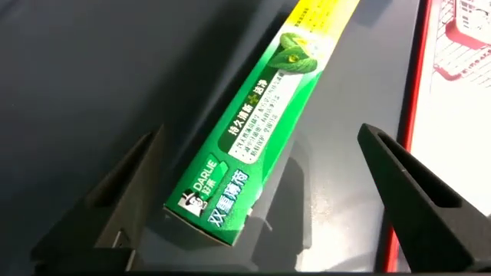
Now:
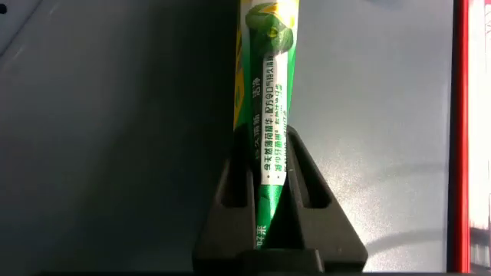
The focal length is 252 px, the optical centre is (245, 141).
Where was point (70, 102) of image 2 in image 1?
[63, 62]
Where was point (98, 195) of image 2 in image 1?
[75, 144]
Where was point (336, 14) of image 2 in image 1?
hidden
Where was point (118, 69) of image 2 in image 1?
[112, 41]
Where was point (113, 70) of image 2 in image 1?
[107, 41]
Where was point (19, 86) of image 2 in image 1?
[18, 42]
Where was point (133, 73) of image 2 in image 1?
[124, 46]
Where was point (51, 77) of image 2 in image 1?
[49, 38]
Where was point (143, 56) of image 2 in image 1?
[136, 33]
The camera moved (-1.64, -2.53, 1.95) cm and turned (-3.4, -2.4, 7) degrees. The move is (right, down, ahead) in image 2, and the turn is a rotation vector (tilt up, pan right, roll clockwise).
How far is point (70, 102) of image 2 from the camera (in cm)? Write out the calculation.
Same point in image 1: (63, 62)
Lens distortion: small
Without the rotation = (63, 62) rotated by (3.4, 2.4, -7) degrees = (67, 70)
Parallax in y = 70 − 102 = -32 px
Pixels from centre = 70 − 141 = -71 px
Depth = (focal length × move down − pixels from centre × move ahead) ÷ parallax = (252 × (-2.53) − (-71) × 1.95) ÷ (-32) = (-637.56 − (-138.45)) ÷ (-32) = -499.11 ÷ (-32) = 15.6 cm
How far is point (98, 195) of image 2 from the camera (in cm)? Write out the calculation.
Same point in image 1: (75, 144)
Lens distortion: small
Without the rotation = (75, 144) rotated by (3.4, 2.4, -7) degrees = (91, 149)
Parallax in y = 149 − 195 = -46 px
Pixels from centre = 149 − 141 = 8 px
Depth = (focal length × move down − pixels from centre × move ahead) ÷ parallax = (252 × (-2.53) − 8 × 1.95) ÷ (-46) = (-637.56 − 15.6) ÷ (-46) = -653.16 ÷ (-46) = 14.2 cm
